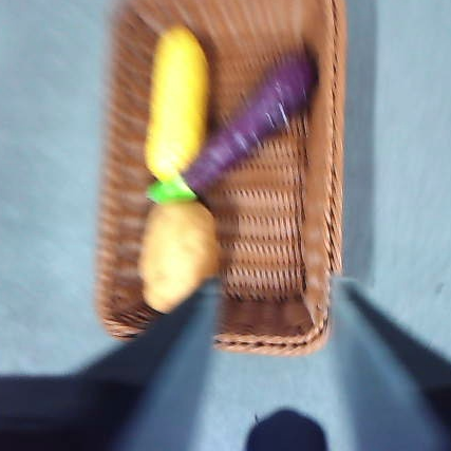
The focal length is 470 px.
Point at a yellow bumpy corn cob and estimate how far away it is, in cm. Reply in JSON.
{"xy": [177, 126], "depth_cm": 38.8}
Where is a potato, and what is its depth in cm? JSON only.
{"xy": [180, 249], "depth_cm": 35.9}
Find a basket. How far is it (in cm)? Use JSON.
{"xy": [276, 207], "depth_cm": 41.1}
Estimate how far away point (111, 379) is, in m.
0.07
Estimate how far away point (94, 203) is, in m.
0.45
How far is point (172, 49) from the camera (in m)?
0.40
